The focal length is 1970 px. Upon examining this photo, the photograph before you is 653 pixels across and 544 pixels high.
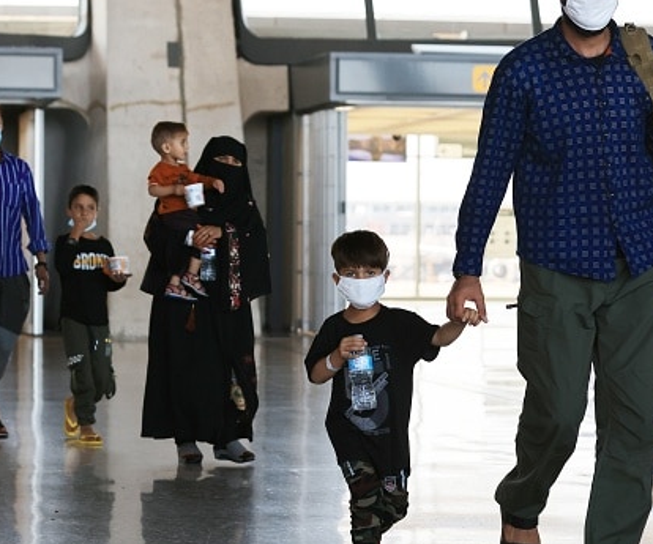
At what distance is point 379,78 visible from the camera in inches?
762

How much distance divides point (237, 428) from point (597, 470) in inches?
140

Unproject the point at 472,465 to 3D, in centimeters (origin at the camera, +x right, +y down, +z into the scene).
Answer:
(63, 84, 847)

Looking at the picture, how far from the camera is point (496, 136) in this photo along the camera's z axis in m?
5.19

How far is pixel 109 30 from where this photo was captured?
19673 mm

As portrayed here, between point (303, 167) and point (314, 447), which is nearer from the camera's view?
point (314, 447)

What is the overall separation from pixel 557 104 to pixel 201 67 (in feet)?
49.1

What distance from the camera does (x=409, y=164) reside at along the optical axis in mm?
31305

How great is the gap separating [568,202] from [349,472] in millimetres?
946

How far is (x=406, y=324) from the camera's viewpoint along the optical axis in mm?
5417

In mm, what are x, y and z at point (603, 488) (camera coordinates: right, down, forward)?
(727, 568, 5163)

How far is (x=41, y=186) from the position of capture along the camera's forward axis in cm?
2046

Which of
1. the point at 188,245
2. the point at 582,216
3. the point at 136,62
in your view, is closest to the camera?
the point at 582,216

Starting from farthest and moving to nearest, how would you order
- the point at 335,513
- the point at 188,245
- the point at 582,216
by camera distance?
1. the point at 188,245
2. the point at 335,513
3. the point at 582,216

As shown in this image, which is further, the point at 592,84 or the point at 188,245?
the point at 188,245

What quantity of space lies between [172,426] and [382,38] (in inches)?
562

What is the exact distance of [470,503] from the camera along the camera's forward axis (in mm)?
7212

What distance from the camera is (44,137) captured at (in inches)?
857

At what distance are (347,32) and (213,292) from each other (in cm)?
1383

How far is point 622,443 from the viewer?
517cm

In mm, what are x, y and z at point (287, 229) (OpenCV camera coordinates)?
(-422, -465, 21509)

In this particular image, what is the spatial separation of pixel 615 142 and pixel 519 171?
0.93ft
